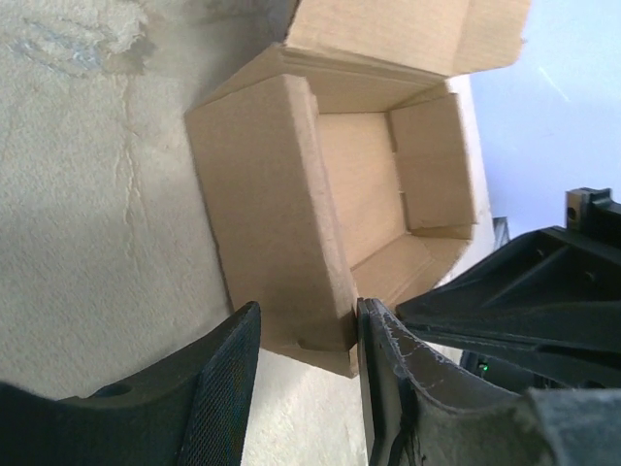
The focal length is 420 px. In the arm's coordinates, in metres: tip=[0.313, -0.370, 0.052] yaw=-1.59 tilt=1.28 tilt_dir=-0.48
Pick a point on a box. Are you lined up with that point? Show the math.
Box: at (360, 184)
Going straight down, the gripper lands at: (314, 305)
Offset right in the image ≈ 0.092 m
Offset up in the image ≈ 0.075 m
Image right, in the arm's axes = (cos(yaw), sin(yaw)) = (cos(-1.59), sin(-1.59)) = (-0.019, -1.000)
Image up, in the arm's axes = (-sin(yaw), cos(yaw)) = (1.000, -0.019)
Move = offset right · image right + offset up · image up = 0.092 · (-0.019, -1.000) + 0.075 · (1.000, -0.019) = (0.073, -0.093) m
Goal = tip + move = (0.313, -0.370) + (0.073, -0.093) = (0.386, -0.463) m
Length of the move = √(0.073² + (-0.093)²) = 0.118 m
Lined up (within 0.02 m)? 0.118 ≥ 0.02, so no
